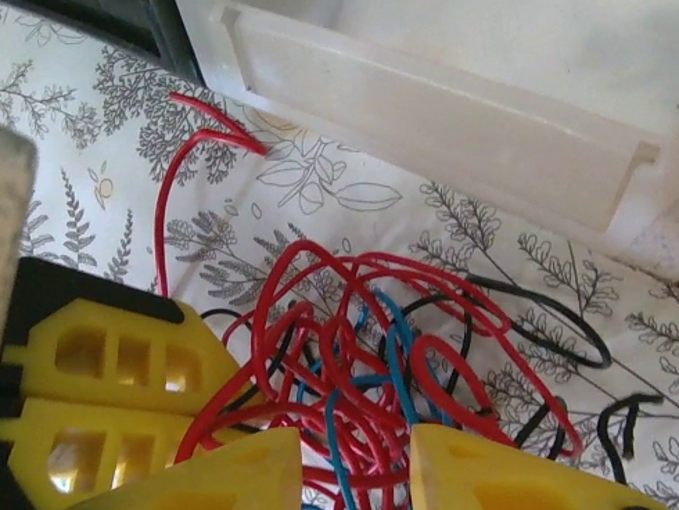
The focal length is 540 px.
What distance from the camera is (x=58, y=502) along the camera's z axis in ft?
0.304

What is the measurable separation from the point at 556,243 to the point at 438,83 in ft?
0.184

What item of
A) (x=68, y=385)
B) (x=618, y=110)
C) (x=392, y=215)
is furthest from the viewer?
(x=392, y=215)

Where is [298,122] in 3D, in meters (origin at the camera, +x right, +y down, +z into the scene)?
(-0.010, -0.032, 0.132)

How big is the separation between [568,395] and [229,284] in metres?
0.108

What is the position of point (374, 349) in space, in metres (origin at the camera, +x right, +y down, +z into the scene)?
(0.010, 0.026, 0.151)

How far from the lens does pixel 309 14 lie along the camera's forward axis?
150mm

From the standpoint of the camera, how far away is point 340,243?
0.531ft

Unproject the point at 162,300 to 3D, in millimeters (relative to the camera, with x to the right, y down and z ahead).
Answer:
(-41, 10, 127)

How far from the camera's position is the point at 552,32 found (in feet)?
0.432

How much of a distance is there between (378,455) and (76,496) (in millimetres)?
65

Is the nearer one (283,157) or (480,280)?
(480,280)

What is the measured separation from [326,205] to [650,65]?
0.092 m

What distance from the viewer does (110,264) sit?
207mm

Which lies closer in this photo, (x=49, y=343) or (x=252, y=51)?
(x=49, y=343)

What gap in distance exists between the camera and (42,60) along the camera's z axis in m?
0.228

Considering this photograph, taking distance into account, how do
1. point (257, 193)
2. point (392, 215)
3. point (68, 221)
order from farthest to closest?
point (68, 221) → point (257, 193) → point (392, 215)

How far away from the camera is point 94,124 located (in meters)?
0.212

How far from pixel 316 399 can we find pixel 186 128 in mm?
104

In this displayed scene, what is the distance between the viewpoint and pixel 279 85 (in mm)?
127

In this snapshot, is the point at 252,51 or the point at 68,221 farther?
the point at 68,221

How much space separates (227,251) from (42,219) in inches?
3.89

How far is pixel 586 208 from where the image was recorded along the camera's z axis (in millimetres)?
98
